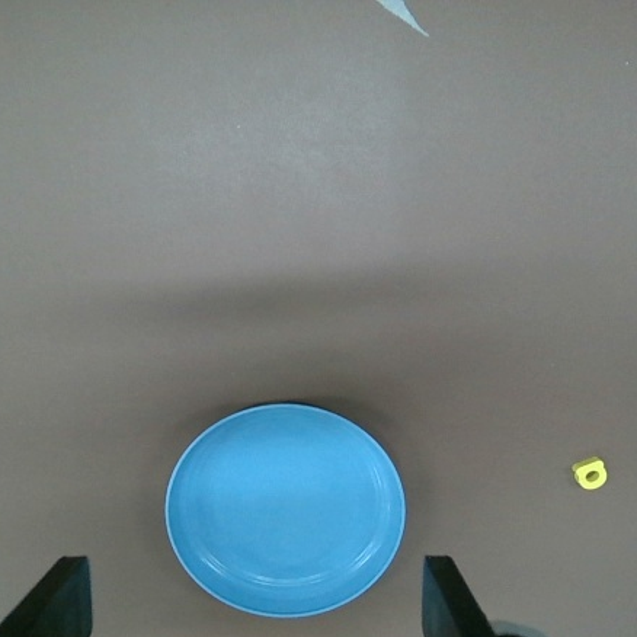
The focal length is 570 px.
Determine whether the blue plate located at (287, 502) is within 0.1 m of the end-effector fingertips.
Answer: Nope.
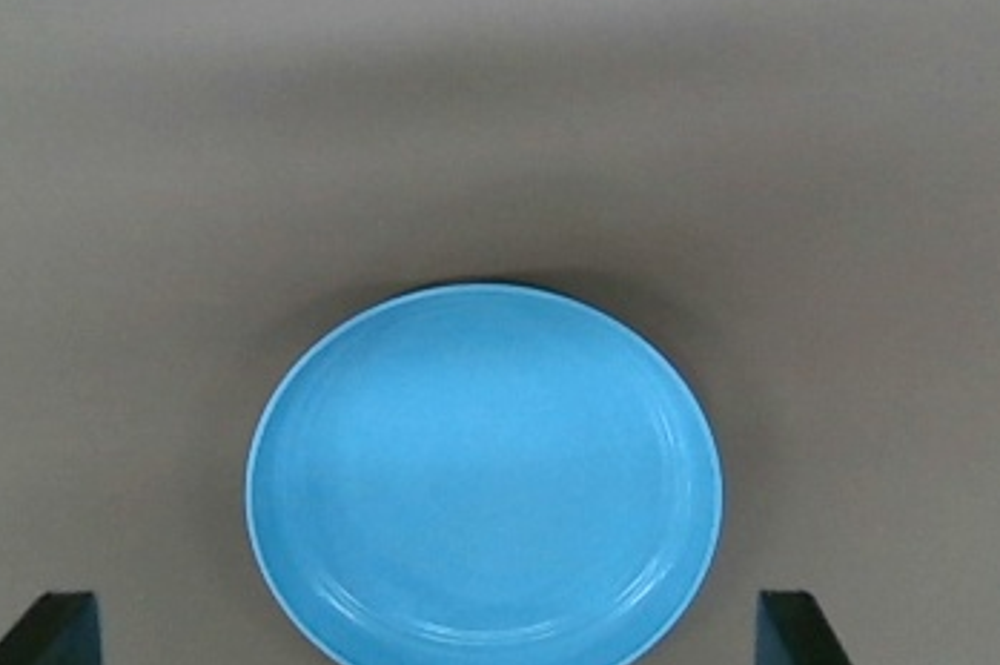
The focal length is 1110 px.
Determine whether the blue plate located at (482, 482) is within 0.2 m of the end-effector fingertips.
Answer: Nope.
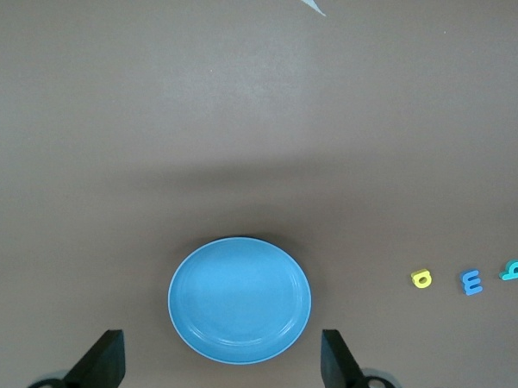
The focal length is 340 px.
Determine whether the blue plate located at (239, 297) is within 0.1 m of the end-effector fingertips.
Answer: Nope.
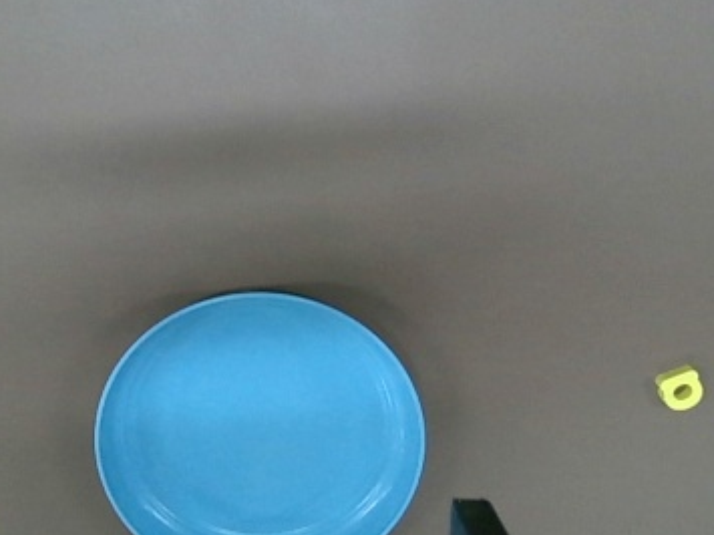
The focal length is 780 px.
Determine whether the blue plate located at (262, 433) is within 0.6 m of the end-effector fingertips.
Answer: Yep.
